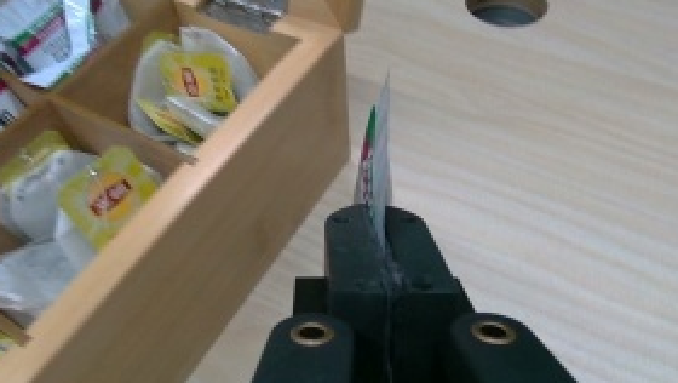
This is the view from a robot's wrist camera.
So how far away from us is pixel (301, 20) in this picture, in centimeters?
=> roughly 21.1 centimeters
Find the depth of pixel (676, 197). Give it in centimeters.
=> roughly 24.0 centimeters
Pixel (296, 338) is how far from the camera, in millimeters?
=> roughly 69 millimeters
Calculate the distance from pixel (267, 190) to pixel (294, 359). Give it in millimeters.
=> roughly 139 millimeters
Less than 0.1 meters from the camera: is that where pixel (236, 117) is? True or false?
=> false
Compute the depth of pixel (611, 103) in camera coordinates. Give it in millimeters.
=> roughly 279 millimeters
